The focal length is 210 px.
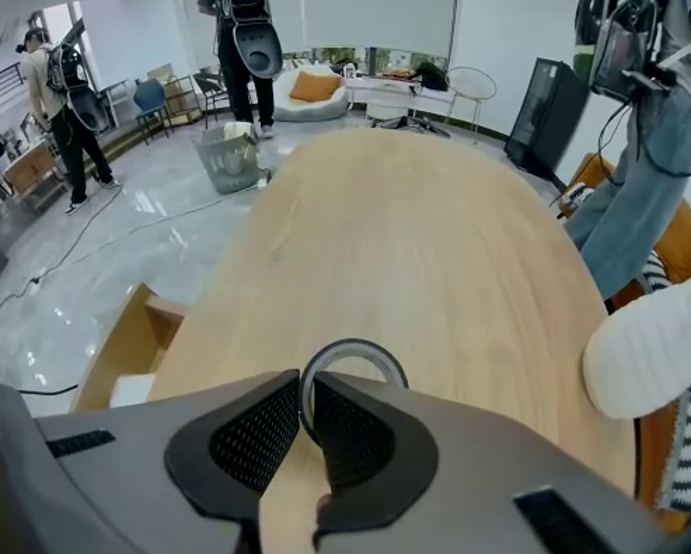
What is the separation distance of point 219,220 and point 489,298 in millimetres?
1064

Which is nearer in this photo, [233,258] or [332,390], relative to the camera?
[332,390]

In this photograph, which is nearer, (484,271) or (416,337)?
(416,337)

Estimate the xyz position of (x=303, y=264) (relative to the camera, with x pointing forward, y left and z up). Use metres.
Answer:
(0.196, 0.039, 0.012)

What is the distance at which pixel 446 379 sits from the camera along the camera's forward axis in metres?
0.14

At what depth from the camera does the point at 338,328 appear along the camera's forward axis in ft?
0.53

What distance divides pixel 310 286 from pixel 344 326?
45 mm

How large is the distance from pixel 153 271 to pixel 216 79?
2.44 meters

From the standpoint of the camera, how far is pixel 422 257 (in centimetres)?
21.3

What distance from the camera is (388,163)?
1.107ft

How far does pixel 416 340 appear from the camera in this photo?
0.16 m

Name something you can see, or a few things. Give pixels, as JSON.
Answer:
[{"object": "thin grey ring", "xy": [358, 356]}]

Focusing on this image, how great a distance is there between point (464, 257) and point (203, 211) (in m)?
1.17

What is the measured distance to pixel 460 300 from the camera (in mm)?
186

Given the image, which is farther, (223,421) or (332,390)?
(332,390)

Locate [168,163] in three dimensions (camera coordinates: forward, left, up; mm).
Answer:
(1309, 1510, 1007)

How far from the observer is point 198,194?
102.1 centimetres

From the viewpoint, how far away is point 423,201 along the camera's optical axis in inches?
10.81
